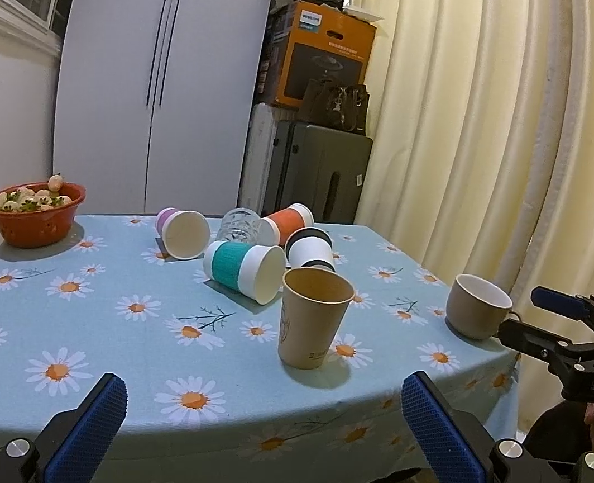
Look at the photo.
> what depth is the teal-sleeved cup at [245, 271] at
In mm, please. Just the number.
409
> camera to the light-blue daisy cloth at [131, 332] longer than camera to the purple cup at [182, 232]?
no
> I need to know if pixel [238, 166] is closer than 830 mm to the camera.
no
> closer one? the black-banded white cup at [310, 249] / the brown paper cup at [312, 318]
brown paper cup
> i need the depth for the beige mug at [477, 307]
In mm, please. Just the number.
430
> Tell me the distance from the viewpoint to pixel [498, 124]. In mm, please. Just the number.
960
> nearer the camera? pixel [127, 475] or pixel [238, 94]
pixel [127, 475]
> In terms of distance from the camera, does pixel [49, 150] exceed pixel [278, 450]?
yes
